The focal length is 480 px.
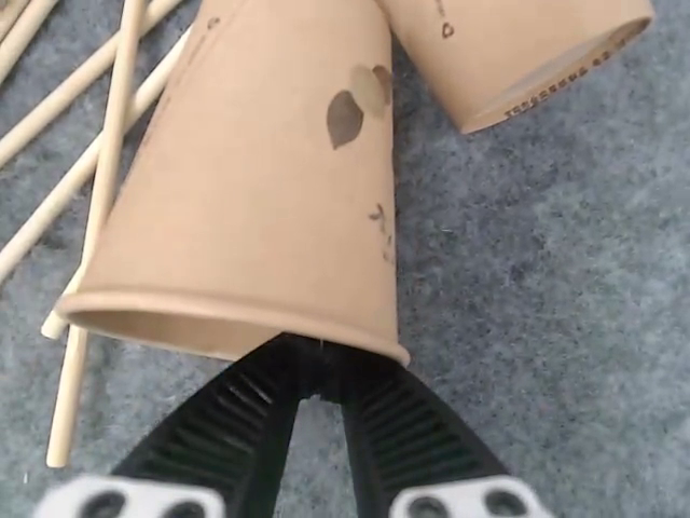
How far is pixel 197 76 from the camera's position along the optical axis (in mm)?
97

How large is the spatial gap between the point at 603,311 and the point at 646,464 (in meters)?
0.046

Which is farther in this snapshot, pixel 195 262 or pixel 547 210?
pixel 547 210

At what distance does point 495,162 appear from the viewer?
0.158 meters

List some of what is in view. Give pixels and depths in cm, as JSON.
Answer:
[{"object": "paper cup", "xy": [249, 183], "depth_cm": 8.7}]

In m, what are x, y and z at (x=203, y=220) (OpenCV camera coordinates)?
(-0.026, -0.007, 0.084)

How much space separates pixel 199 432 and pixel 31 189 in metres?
0.117

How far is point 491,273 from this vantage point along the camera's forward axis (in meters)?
0.152

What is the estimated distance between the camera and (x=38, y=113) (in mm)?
156

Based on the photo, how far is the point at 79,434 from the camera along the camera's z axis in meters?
0.146

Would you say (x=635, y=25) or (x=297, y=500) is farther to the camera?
(x=297, y=500)

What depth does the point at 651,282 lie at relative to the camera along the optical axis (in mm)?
151

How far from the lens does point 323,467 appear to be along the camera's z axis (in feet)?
0.471

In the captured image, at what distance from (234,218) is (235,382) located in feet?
0.118

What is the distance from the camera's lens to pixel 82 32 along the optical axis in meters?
0.166

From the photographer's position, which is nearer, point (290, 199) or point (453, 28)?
point (290, 199)

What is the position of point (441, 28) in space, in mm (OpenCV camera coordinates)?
(21, -56, 118)

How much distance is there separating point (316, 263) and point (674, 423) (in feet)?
0.417
